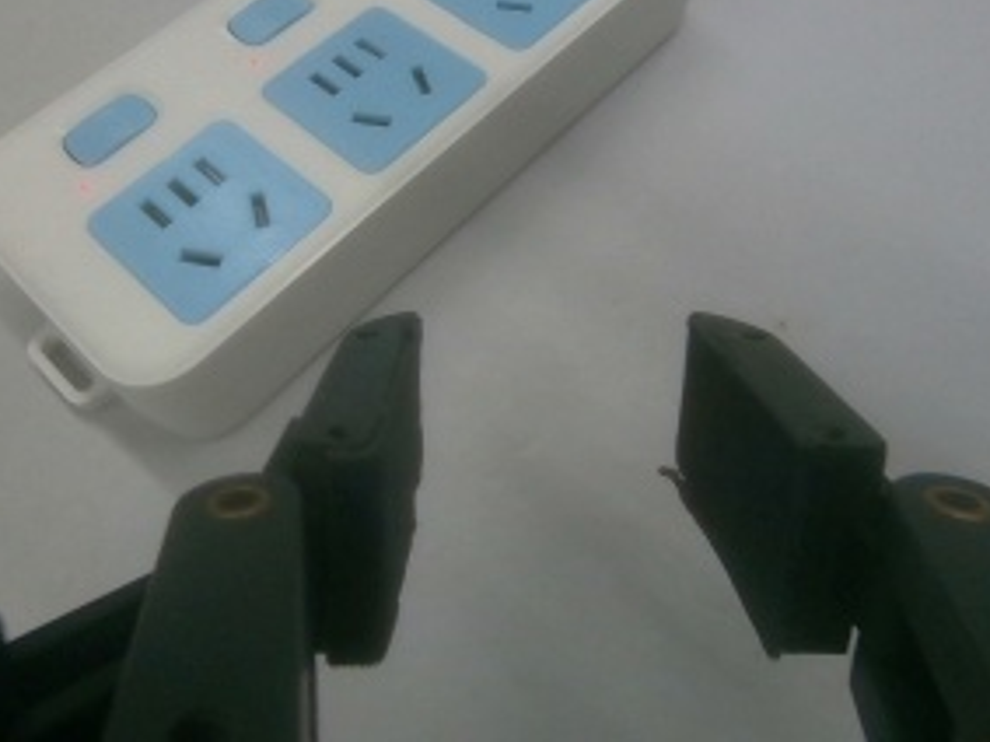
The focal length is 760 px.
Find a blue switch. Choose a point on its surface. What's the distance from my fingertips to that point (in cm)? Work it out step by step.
Where the fingertips would meet: pixel (545, 366), depth ~ 11.2 cm
Blue switch: pixel (124, 120), depth ~ 15.0 cm
Forward = object depth - fingertip depth = 15.0 - 11.2 = 3.8 cm
Right of the fingertips ~ -8.0 cm
Down from the fingertips ~ -4.6 cm
Straight-line distance = sqrt(forward**2 + right**2 + down**2) = sqrt(3.8**2 + (-8.0)**2 + (-4.6)**2) = 10.0 cm
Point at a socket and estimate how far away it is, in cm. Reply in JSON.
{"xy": [379, 82], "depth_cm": 15.2}
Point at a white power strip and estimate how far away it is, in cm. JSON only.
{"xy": [211, 204], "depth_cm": 14.0}
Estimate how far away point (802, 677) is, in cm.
12.7
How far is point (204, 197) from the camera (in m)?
0.140
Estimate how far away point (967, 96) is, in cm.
18.4
